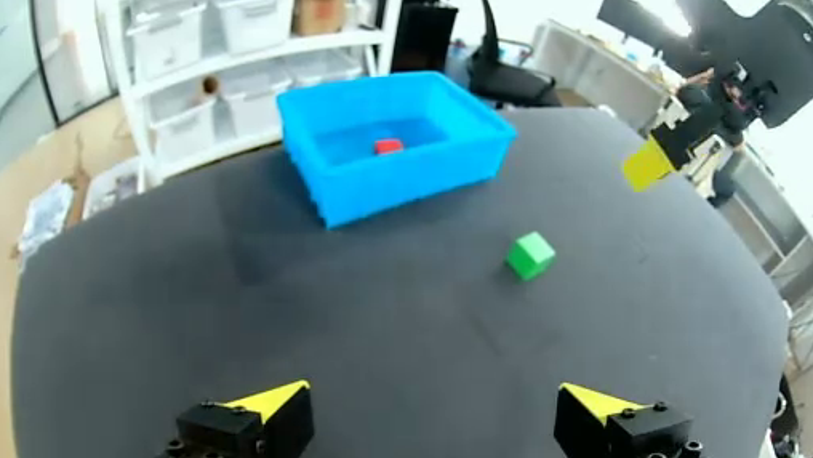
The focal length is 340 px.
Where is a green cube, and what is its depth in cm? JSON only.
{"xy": [532, 255], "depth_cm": 30.3}
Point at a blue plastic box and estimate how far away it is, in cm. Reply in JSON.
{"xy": [343, 111], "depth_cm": 38.2}
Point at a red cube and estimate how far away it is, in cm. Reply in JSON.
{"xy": [384, 144], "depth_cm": 35.4}
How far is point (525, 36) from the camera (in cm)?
210.3
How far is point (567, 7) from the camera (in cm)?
200.8
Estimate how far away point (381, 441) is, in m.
0.206
